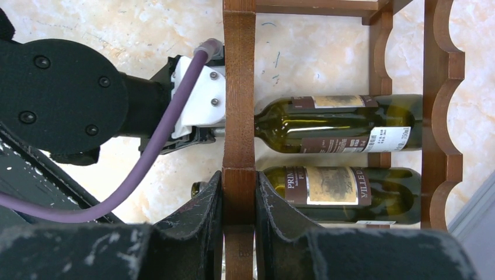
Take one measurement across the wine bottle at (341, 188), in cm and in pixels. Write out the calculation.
Real size ≈ 6.8 cm
Edge pixels: (341, 222), (342, 167)
Apparent size = √((342 − 341)² + (222 − 167)²) = 55 px
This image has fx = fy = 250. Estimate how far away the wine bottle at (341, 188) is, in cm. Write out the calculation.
Distance from the camera = focal length × real size / apparent size = 250 × 6.8 / 55 = 30.9 cm
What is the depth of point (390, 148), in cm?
30.5
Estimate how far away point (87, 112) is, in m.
0.132
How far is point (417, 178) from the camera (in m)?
0.313
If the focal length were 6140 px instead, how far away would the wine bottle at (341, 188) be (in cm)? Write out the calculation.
Distance from the camera = focal length × real size / apparent size = 6140 × 6.8 / 55 = 759.1 cm
